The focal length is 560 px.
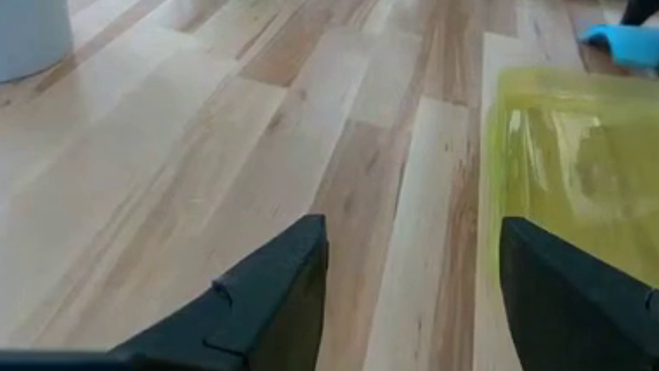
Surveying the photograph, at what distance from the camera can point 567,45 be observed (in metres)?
0.49

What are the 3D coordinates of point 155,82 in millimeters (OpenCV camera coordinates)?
(-111, -67, 365)

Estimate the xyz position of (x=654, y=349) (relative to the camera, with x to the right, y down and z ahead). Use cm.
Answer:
(3.5, 1.8, 5.9)

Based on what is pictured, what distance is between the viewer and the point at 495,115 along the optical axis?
0.38 m

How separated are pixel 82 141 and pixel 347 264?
0.16m

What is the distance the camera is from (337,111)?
1.189 feet

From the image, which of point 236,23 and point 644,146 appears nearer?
point 644,146

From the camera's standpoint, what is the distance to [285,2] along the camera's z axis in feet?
1.60

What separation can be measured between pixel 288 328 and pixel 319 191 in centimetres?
22.6

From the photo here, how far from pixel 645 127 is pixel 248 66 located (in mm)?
290

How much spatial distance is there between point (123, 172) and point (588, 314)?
263 mm

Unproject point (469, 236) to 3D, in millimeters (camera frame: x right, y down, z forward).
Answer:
(72, 26, 285)

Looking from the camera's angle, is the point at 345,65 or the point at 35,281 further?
the point at 345,65

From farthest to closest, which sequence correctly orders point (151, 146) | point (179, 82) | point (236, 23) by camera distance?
1. point (236, 23)
2. point (179, 82)
3. point (151, 146)

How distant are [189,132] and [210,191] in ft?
0.18

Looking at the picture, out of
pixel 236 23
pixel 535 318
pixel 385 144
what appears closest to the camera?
pixel 535 318

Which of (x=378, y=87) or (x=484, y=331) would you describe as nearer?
(x=484, y=331)

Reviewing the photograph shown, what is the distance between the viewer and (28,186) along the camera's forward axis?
0.912 feet

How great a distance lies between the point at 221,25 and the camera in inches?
17.31

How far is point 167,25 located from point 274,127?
0.501 ft

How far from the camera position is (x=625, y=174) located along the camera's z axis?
1.128 feet

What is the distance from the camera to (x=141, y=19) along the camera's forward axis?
1.411 feet

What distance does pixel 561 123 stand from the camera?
38.3 cm
